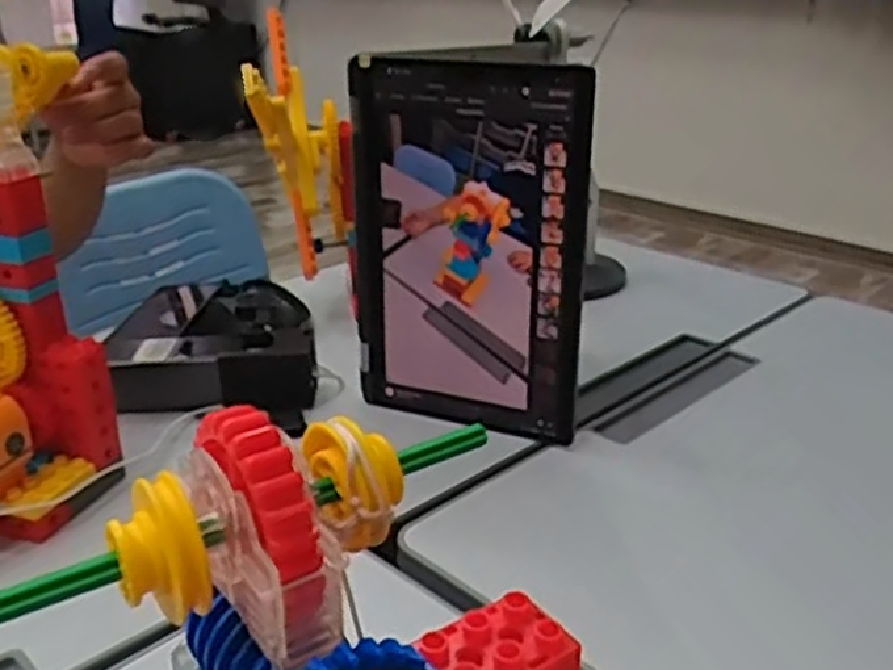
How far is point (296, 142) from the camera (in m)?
0.896
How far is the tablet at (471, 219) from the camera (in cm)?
74.4
